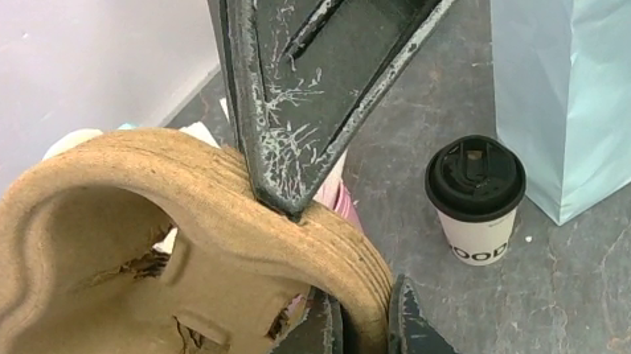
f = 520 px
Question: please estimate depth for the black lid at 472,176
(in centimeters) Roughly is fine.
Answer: ~46 centimeters

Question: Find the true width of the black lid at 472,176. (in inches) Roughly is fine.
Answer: ~3 inches

